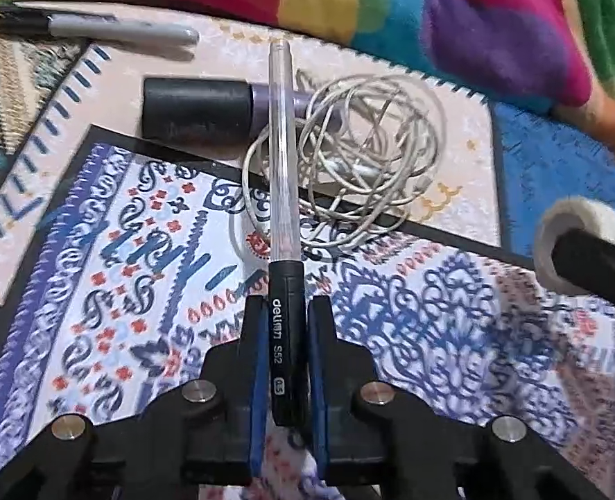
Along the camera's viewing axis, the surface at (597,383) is 17.1 cm out.
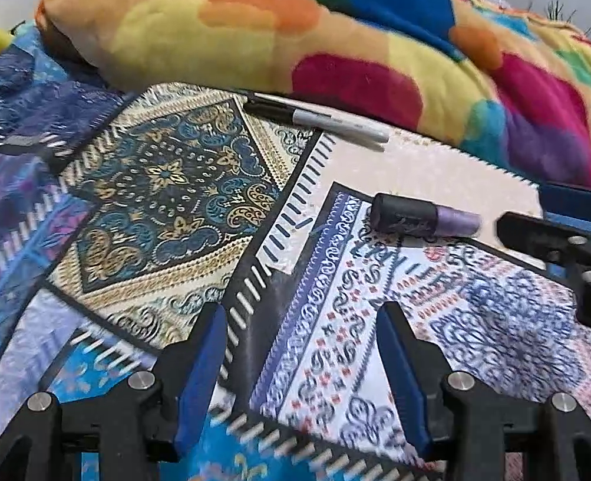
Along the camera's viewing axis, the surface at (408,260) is 24.1 cm out.
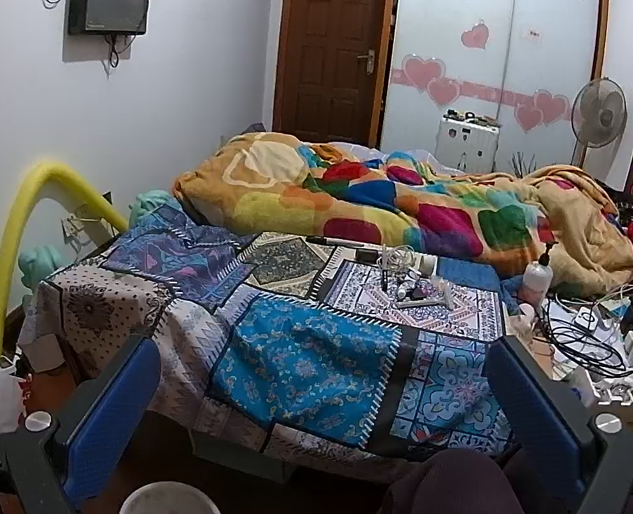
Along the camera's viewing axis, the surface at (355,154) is 157.1 cm out.
